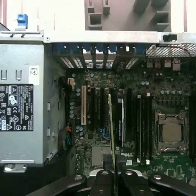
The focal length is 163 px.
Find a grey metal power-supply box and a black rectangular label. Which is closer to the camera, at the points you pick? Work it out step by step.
Grey metal power-supply box: at (51, 61), depth ~ 25.7 cm
Black rectangular label: at (14, 107), depth ~ 21.8 cm
Depths: 21.8 < 25.7
Closer: black rectangular label
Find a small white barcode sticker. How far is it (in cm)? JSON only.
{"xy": [34, 70], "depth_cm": 22.0}
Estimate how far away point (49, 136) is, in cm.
25.2
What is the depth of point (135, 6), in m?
0.372
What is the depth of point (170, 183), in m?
0.100
